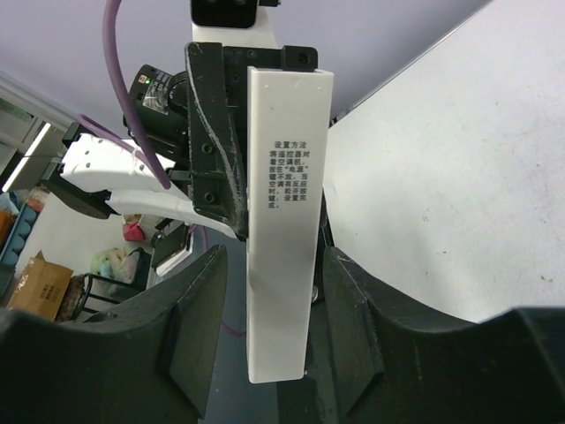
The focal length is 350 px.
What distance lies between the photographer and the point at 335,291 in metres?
0.116

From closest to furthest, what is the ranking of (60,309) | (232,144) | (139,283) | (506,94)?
1. (232,144)
2. (506,94)
3. (60,309)
4. (139,283)

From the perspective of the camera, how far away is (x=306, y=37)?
59.2cm

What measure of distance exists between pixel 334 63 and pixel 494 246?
42.6cm

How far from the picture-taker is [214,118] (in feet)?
0.610

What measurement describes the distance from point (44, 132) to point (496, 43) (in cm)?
91.2

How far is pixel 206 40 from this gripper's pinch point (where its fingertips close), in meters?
0.146

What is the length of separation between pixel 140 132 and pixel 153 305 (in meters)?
0.225

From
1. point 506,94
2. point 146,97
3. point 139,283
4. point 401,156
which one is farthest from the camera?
point 139,283

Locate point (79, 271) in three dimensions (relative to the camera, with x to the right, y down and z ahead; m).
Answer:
(-1.314, 0.397, 2.256)

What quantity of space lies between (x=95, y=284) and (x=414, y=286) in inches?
84.95

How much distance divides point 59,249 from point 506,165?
2575mm

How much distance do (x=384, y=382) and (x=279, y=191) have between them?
89mm

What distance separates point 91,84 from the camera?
614mm

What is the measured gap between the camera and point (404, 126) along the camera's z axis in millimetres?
532

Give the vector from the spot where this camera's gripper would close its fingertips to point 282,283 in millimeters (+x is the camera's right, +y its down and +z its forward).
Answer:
(4, 14, 9)

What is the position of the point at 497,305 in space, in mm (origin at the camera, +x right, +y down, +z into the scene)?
(213, 93, 338)

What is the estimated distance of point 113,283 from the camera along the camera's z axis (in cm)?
214.2

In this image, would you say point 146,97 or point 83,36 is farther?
point 83,36

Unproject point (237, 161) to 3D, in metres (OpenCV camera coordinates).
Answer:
(-0.023, -0.026, 0.184)

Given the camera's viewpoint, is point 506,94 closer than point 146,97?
No

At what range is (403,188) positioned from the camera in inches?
18.96

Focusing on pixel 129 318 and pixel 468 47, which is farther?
pixel 468 47

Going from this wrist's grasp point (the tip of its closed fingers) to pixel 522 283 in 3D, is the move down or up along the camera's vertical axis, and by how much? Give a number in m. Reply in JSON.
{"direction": "down", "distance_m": 0.052}

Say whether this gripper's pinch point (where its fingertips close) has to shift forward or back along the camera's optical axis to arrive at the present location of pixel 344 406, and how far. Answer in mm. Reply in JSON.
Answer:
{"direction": "back", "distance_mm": 47}

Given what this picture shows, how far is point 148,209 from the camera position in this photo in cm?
48.5

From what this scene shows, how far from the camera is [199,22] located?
0.212 m
